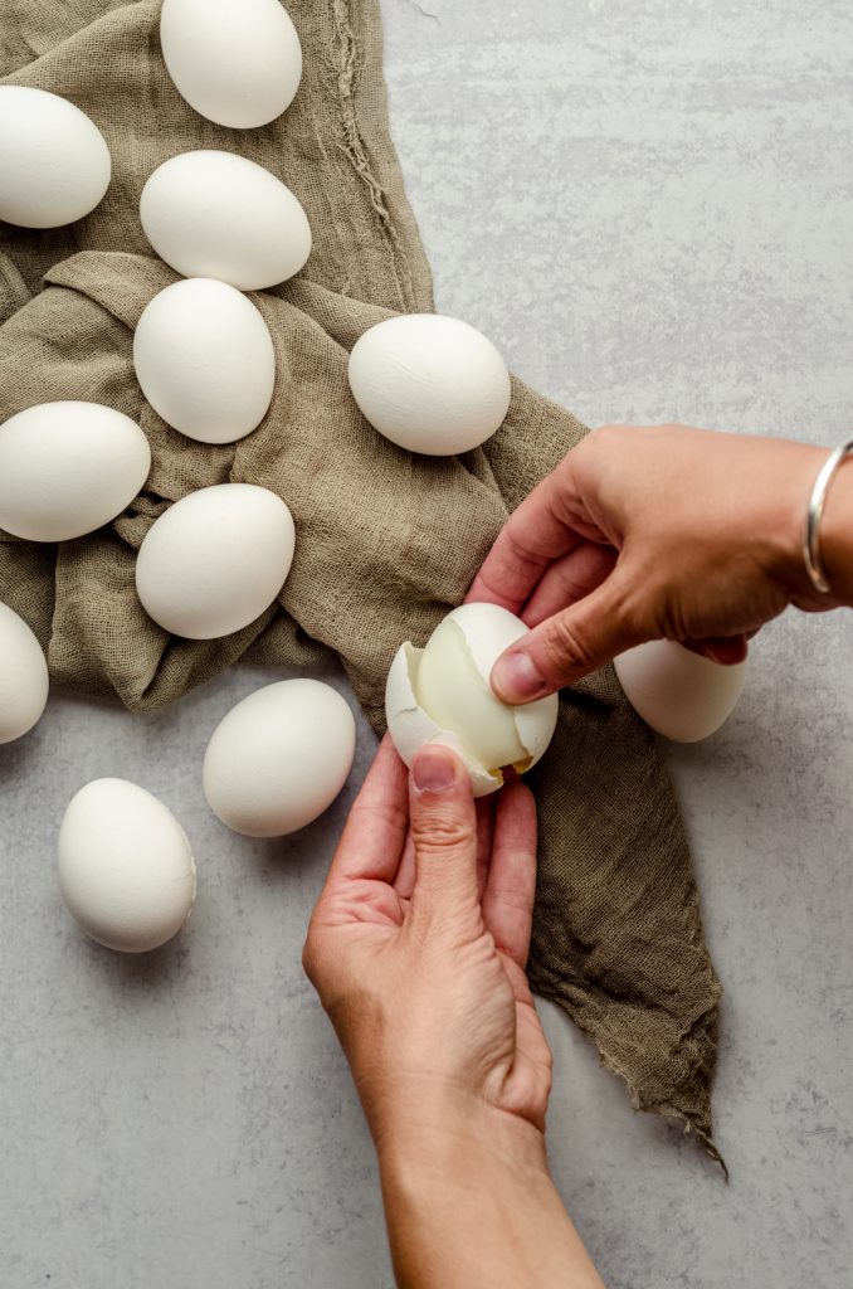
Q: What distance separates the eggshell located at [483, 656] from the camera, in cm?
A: 48.4 centimeters
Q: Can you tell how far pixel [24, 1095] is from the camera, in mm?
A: 536 millimeters
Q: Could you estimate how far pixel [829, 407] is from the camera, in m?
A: 0.564 meters
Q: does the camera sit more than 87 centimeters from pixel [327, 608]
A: No
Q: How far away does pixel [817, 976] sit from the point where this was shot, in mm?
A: 543 millimeters
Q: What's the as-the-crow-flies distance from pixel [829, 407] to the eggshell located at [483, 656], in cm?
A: 16.6 centimeters
